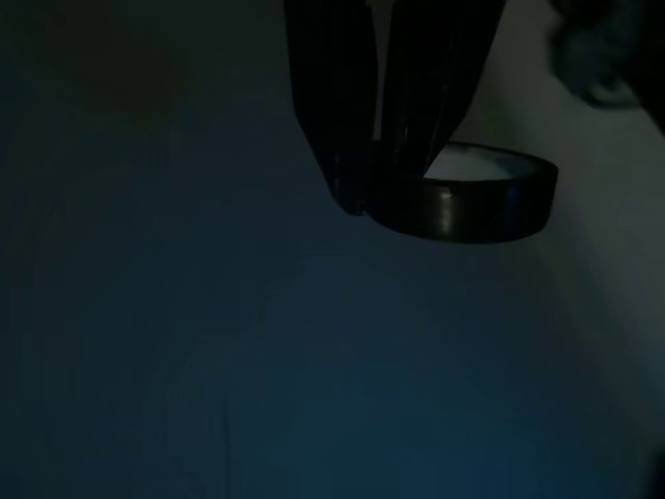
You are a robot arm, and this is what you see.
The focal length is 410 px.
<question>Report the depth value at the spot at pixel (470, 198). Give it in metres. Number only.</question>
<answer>0.079</answer>
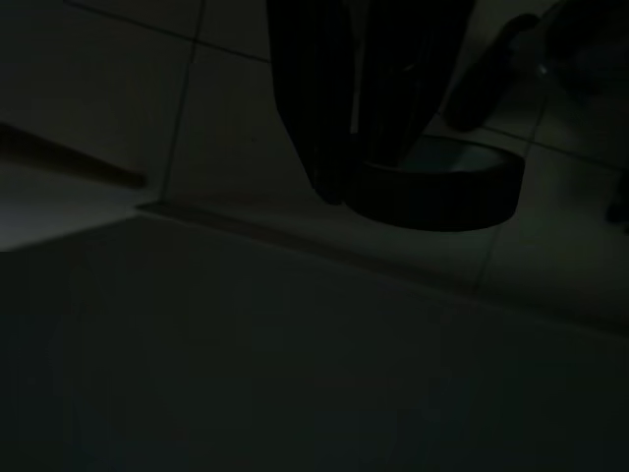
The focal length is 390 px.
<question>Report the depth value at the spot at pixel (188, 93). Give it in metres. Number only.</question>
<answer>0.687</answer>
